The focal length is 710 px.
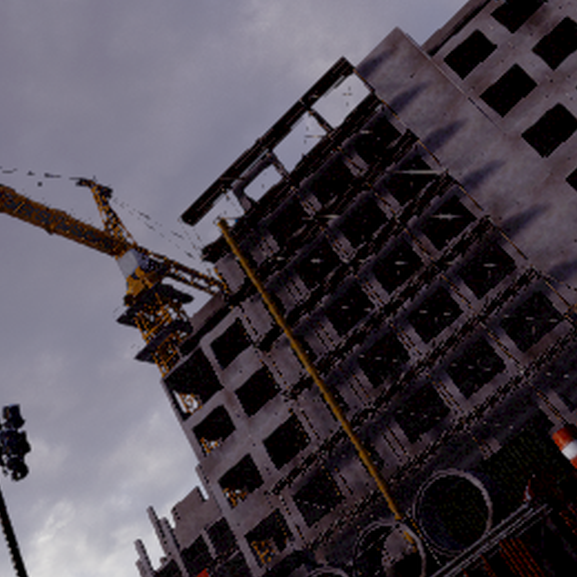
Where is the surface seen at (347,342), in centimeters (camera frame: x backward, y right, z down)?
(-4180, 355, 326)

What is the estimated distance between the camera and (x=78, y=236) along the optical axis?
228ft

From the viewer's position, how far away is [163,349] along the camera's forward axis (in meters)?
65.8

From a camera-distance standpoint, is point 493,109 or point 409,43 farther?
point 409,43

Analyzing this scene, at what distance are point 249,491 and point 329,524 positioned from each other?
30.3 ft

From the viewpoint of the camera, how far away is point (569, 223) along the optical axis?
124 feet

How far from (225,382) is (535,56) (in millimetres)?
28305

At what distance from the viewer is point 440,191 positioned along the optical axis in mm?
42268

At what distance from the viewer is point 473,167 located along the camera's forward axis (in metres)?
41.8

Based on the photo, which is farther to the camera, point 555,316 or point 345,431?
point 555,316

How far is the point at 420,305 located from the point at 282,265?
10.2 metres

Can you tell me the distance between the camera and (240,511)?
145 feet

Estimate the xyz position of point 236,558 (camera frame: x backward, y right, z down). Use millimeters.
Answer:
(-72370, -5074, 27225)

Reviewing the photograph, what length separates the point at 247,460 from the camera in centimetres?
4705

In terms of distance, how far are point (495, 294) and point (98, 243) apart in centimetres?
4357

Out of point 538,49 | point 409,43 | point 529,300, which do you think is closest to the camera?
point 529,300

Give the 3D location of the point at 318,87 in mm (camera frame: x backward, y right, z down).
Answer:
(-48177, 2123, -13575)

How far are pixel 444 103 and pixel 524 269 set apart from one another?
12416 mm

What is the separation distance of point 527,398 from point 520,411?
1.76m

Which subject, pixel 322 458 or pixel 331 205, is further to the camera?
pixel 331 205

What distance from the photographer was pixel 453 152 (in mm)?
42769

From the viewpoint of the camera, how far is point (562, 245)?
37.7 metres

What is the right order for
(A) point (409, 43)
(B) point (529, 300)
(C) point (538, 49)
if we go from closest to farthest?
(B) point (529, 300)
(C) point (538, 49)
(A) point (409, 43)
